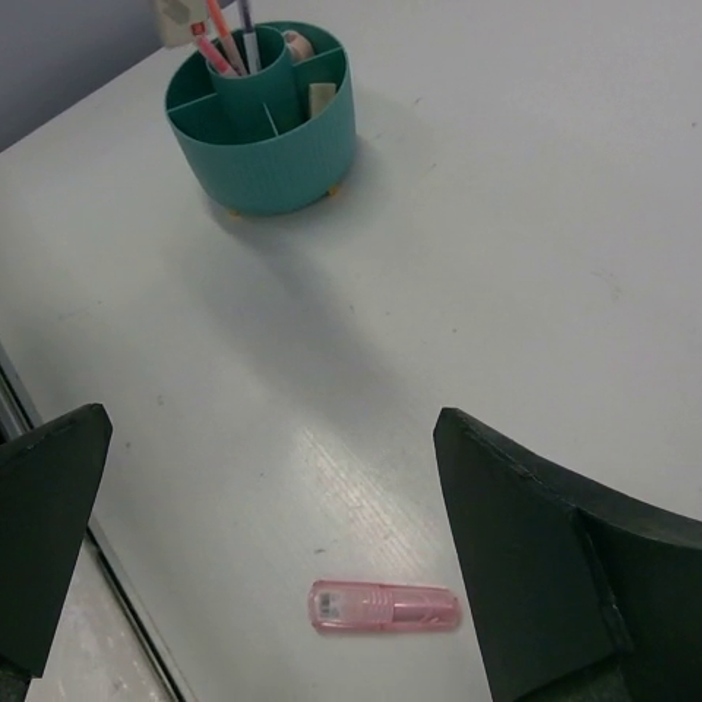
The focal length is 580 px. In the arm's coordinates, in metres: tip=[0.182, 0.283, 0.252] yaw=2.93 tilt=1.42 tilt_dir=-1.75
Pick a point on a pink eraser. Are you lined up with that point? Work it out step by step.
Pink eraser: pixel (341, 606)
Going straight down, the gripper lands at: (368, 577)
Error right in the image ≈ -0.016 m
Error up in the image ≈ -0.016 m
Image right, in the arm's axes = (cos(yaw), sin(yaw)) = (cos(2.93), sin(2.93)) = (-0.978, 0.210)
Image up, in the arm's axes = (-sin(yaw), cos(yaw)) = (-0.210, -0.978)
Move = error right × image right + error up × image up = -0.016 × (-0.978, 0.210) + (-0.016) × (-0.210, -0.978) = (0.019, 0.012) m
New position = tip + move = (0.182, 0.283) + (0.019, 0.012) = (0.201, 0.295) m
Length of the move = √(0.019² + 0.012²) = 0.022 m
Lined up (within 0.02 m)? 0.022 ≥ 0.02, so no
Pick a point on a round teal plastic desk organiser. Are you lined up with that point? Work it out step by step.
Round teal plastic desk organiser: pixel (263, 160)
Going straight down, the gripper lands at: (368, 577)
Error right in the image ≈ -0.049 m
Error up in the image ≈ 0.278 m
Image right, in the arm's axes = (cos(yaw), sin(yaw)) = (cos(2.93), sin(2.93)) = (-0.978, 0.210)
Image up, in the arm's axes = (-sin(yaw), cos(yaw)) = (-0.210, -0.978)
Move = error right × image right + error up × image up = -0.049 × (-0.978, 0.210) + 0.278 × (-0.210, -0.978) = (-0.010, -0.282) m
New position = tip + move = (0.182, 0.283) + (-0.010, -0.282) = (0.172, 0.001) m
Length of the move = √((-0.010)² + (-0.282)²) = 0.282 m
Lined up (within 0.02 m)? 0.282 ≥ 0.02, so no
